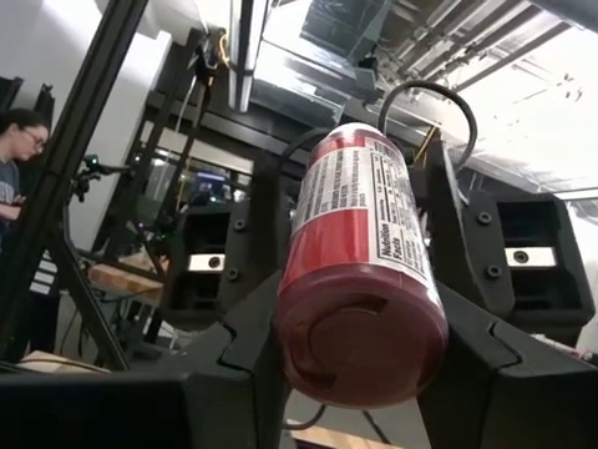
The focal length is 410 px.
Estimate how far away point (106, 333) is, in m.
0.54
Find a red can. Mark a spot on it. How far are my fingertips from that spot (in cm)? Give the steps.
Where the fingertips would meet: at (353, 290), depth: about 10.9 cm
Red can: at (359, 316), depth: about 7.4 cm
Forward = object depth - fingertip depth = 7.4 - 10.9 = -3.5 cm
Right of the fingertips: about -0.2 cm
Down from the fingertips: about -0.1 cm
Straight-line distance = sqrt(forward^2 + right^2 + down^2) = sqrt((-3.5)^2 + (-0.2)^2 + (-0.1)^2) = 3.5 cm
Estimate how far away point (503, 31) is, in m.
2.85
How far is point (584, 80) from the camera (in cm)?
299.2
